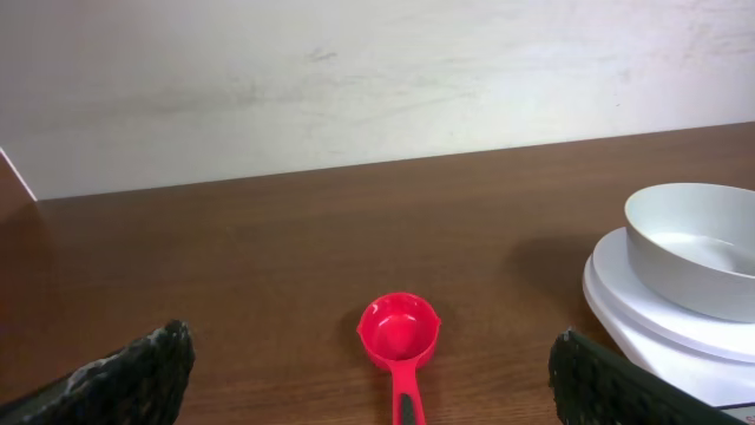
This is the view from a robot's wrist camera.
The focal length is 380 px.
**please estimate depth for the scoop located at <399, 324>
(in inches)**
12.0 inches

**please estimate depth for the white scale located at <690, 347>
(in inches)**
9.6 inches

**Give the vertical distance between the gripper's pointing direction and the white scale located at <690, 347> in the hand-mounted camera view. (in inches)**
4.4 inches down

